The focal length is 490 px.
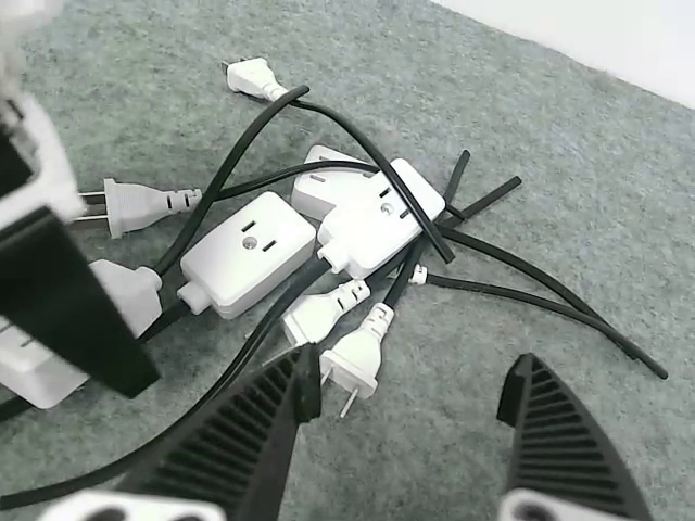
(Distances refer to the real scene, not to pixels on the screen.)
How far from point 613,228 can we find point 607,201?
2.3cm

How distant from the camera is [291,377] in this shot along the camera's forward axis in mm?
111

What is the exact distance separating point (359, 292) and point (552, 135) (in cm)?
20.8

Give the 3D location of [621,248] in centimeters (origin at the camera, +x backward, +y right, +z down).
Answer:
(-28.8, 15.4, -0.8)

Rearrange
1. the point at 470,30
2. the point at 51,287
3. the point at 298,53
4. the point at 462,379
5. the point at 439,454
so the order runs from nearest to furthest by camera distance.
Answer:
the point at 51,287 → the point at 439,454 → the point at 462,379 → the point at 298,53 → the point at 470,30

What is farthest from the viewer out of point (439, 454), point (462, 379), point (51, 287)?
point (462, 379)

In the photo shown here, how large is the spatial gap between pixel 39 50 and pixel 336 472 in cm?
25.1

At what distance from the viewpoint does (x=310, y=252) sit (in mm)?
213

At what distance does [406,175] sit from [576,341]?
0.388 ft

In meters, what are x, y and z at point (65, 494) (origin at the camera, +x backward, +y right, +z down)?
(-0.152, -0.091, 0.072)

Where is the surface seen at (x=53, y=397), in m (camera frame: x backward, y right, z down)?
(-0.150, -0.093, 0.042)

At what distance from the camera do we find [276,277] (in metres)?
0.20

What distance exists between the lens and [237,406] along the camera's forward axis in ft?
0.31

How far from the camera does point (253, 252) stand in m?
0.19

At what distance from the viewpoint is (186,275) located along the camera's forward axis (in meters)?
0.19

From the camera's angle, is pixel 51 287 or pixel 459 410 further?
pixel 459 410

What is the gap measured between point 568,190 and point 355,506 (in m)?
0.23

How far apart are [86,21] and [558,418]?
0.31 metres

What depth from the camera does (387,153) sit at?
28.0cm

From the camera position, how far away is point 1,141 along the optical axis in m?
0.11

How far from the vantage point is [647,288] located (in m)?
0.28

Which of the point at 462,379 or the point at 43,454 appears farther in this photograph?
the point at 462,379

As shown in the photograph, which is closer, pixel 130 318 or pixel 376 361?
pixel 130 318
